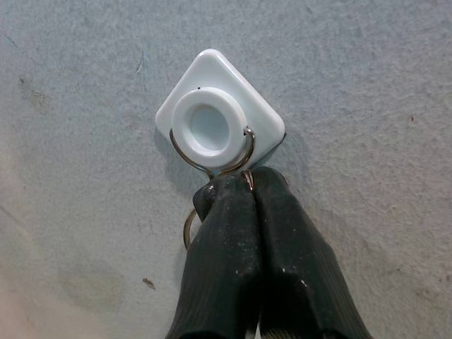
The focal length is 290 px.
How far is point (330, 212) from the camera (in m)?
0.102
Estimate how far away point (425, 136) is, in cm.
8.1
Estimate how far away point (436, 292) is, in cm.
9.7
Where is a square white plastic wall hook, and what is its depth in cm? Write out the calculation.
Location: (212, 102)
Endpoints: (179, 80), (256, 161)
Size in pixels = sqrt((256 - 179)**2 + (161 - 80)**2) = 112 px
Physical size ~ 4.0 cm
Distance from the camera = focal length * physical size / size in pixels = 290 * 4.0 / 112 = 10.4 cm
